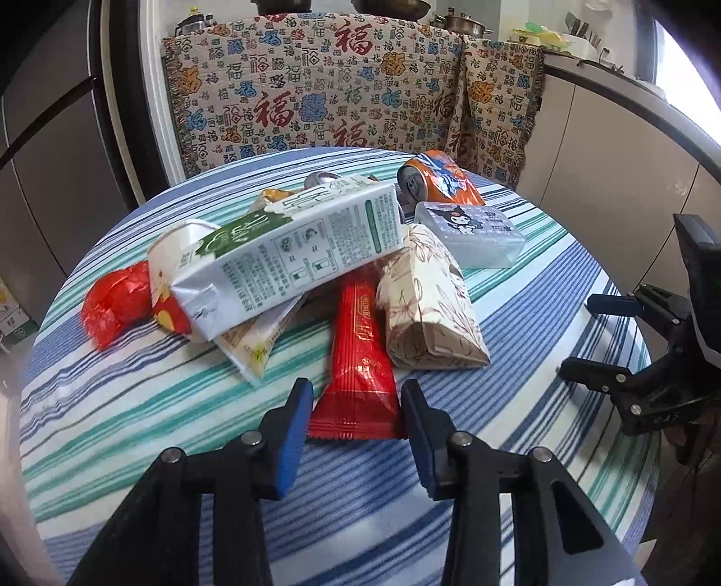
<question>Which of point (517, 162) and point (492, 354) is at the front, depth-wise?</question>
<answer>Point (492, 354).</answer>
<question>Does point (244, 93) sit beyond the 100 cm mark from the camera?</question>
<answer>No.</answer>
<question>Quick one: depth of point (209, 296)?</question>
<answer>11.4 cm.</answer>
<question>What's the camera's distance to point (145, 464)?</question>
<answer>10.4 cm.</answer>
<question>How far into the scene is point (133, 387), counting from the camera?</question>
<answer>13.2 cm.</answer>
